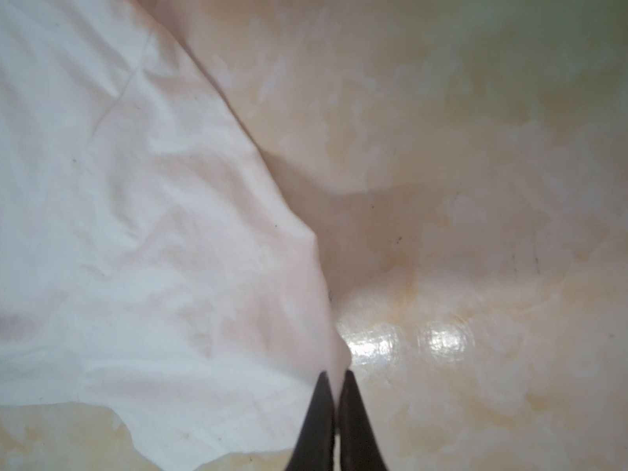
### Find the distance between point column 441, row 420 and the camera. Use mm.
142 mm

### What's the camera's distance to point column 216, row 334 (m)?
0.158 m

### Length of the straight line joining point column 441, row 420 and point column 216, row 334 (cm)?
13.5 cm

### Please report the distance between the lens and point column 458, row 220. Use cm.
12.6 cm

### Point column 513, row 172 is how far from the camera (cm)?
11.8 cm

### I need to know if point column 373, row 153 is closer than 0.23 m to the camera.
Yes

